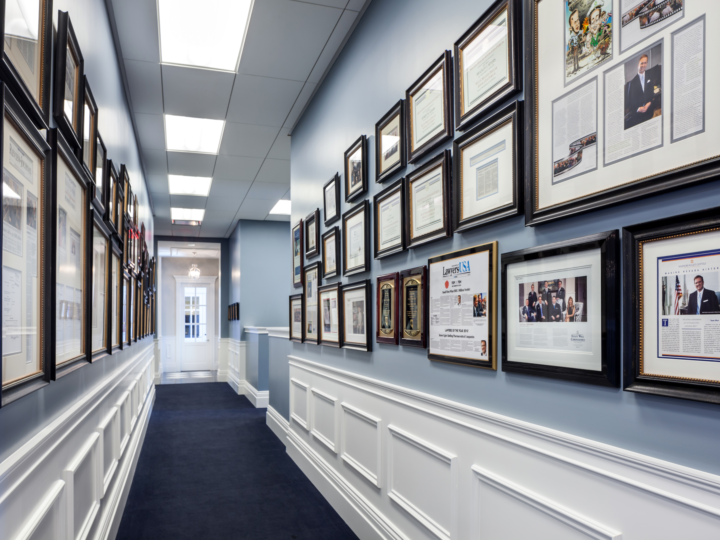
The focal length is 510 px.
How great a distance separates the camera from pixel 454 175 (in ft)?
6.15

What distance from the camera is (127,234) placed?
3.73 m

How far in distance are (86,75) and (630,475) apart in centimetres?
239

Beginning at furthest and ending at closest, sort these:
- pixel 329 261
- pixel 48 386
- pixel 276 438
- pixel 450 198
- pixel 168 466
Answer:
1. pixel 276 438
2. pixel 168 466
3. pixel 329 261
4. pixel 450 198
5. pixel 48 386

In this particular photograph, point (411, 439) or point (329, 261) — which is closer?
point (411, 439)

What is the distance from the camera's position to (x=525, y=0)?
1.52 meters

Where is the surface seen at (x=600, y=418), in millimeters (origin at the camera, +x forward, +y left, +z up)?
(1240, -587, -363)

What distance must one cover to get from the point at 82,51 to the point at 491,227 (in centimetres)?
174

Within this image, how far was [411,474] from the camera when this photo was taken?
224 cm

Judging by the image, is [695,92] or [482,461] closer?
[695,92]

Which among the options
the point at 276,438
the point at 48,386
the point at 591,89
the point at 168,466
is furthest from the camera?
the point at 276,438

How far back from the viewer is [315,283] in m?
3.80

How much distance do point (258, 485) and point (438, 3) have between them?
3270 mm

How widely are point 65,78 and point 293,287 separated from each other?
309 cm

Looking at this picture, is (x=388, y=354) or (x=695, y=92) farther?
(x=388, y=354)

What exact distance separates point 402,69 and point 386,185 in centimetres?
54

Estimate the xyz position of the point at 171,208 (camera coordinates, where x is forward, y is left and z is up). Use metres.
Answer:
(7.60, 2.76, 0.90)

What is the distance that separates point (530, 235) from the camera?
1.51 meters

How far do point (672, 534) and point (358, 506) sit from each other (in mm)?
2002

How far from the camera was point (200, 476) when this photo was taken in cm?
396

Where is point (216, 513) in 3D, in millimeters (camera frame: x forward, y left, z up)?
(3186, 882, -1502)

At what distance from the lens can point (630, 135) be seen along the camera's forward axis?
1.16 metres

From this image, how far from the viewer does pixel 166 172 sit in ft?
18.9
